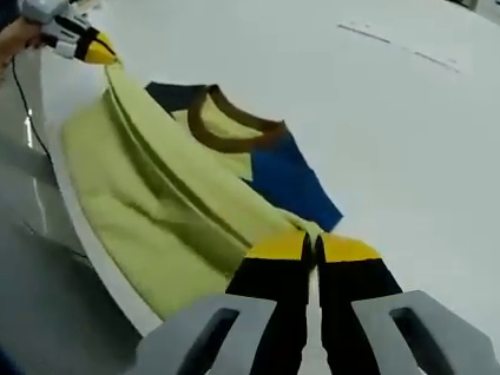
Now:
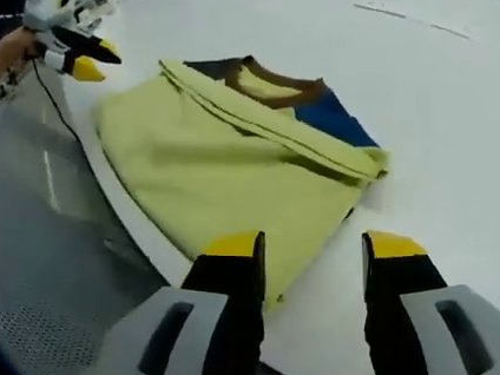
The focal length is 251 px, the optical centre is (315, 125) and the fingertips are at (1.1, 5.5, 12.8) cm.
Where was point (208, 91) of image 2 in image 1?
[151, 133]
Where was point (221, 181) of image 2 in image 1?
[172, 232]
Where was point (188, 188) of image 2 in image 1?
[143, 236]
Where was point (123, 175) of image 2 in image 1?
[86, 208]
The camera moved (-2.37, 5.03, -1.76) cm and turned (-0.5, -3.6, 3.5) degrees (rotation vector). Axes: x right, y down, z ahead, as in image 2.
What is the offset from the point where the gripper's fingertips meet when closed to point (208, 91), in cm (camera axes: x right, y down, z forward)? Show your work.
Match in image 1: (151, 133)
Lens distortion: too large to triangulate
Estimated depth ≈ 28.3 cm
Right of the camera ≈ -13.0 cm
Down from the camera ≈ -4.1 cm
Offset = (right, down, depth) − fingertips = (-13.0, -4.1, 28.3) − (1.1, 5.5, 12.8) = (-14.1, -9.6, 15.5) cm
Would the fingertips close on that exact spot? no
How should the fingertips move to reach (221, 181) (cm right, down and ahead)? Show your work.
Match in image 1: (172, 232)
Lens distortion: too large to triangulate
Estimated depth ≈ 20.5 cm
Right of the camera ≈ -8.2 cm
Down from the camera ≈ 4.9 cm
Offset = (right, down, depth) − fingertips = (-8.2, 4.9, 20.5) − (1.1, 5.5, 12.8) = (-9.3, -0.6, 7.7) cm
Would the fingertips close on that exact spot? no
